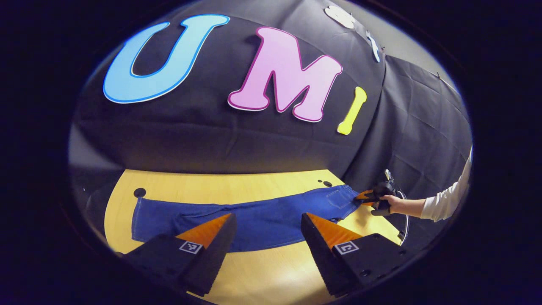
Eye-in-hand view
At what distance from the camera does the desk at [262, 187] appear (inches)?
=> Estimated at 20.2 inches.
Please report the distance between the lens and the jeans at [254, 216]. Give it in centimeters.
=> The camera is 36.5 centimeters from the jeans at [254, 216].
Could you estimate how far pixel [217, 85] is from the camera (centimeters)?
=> 28.7 centimeters.
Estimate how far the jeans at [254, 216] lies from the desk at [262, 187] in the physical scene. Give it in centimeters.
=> The distance is about 16.4 centimeters.
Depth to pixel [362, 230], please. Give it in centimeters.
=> Roughly 35.3 centimeters.
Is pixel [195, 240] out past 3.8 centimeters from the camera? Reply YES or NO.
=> YES.
